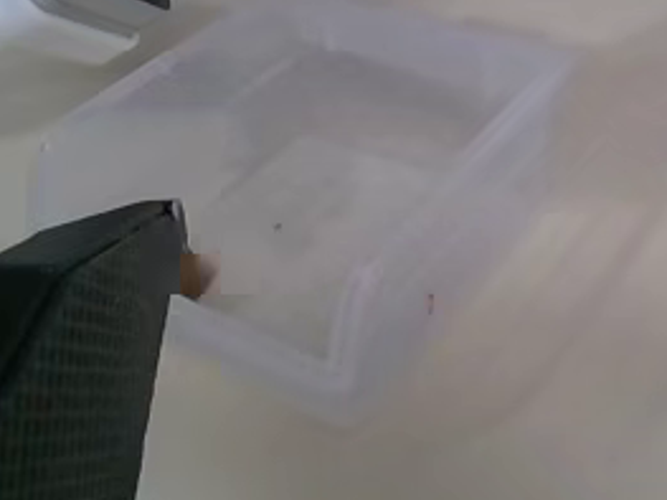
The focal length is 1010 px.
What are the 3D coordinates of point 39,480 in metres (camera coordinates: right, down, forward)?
(-0.020, 0.016, 0.072)

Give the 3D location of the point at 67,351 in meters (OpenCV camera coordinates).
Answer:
(-0.019, 0.007, 0.076)

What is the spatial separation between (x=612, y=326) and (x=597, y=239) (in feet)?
0.11

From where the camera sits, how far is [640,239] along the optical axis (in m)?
0.27

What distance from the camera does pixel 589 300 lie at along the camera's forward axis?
0.844ft

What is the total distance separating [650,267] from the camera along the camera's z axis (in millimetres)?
264

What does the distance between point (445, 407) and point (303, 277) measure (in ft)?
0.19

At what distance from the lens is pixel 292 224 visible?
0.29 m

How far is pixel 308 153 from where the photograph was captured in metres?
0.31

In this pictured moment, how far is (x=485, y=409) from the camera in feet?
0.76

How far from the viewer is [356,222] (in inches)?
11.28

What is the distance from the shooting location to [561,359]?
0.24 metres

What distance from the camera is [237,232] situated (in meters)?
0.29

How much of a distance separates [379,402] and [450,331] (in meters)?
0.03

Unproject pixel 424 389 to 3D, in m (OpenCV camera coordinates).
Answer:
(0.022, 0.033, 0.240)
